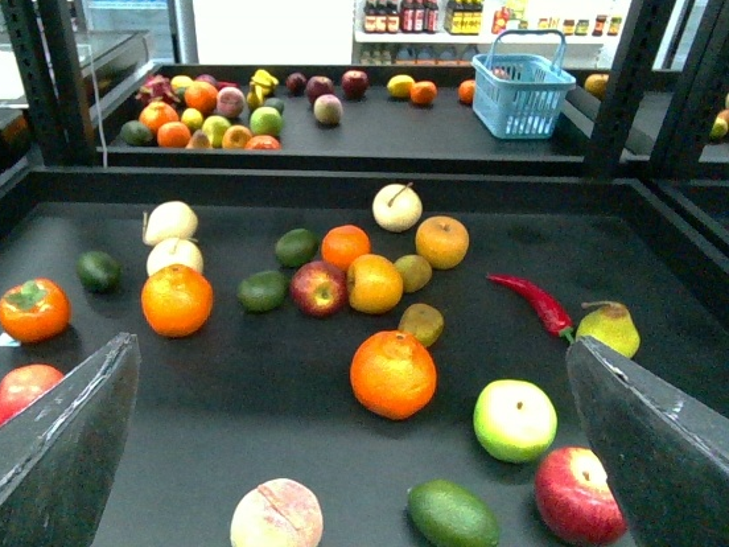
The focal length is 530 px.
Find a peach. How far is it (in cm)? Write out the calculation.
Pixel: (276, 513)
Edges: (234, 512), (321, 512)
Size in pixels = 321 - 234 = 87 px
Real size: about 7.6 cm
Distance from the camera = focal length * real size / size in pixels = 530 * 7.6 / 87 = 46.3 cm
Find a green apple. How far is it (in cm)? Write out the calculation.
Pixel: (515, 418)
Edges: (473, 421), (557, 421)
Size in pixels = 557 - 473 = 84 px
Real size: about 8.5 cm
Distance from the camera = focal length * real size / size in pixels = 530 * 8.5 / 84 = 53.6 cm
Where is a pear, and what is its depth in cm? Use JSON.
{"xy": [608, 328], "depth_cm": 66.2}
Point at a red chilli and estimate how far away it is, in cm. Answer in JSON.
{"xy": [551, 312], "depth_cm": 74.6}
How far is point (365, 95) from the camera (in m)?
1.84
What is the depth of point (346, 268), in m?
0.83
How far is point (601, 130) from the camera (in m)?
1.07
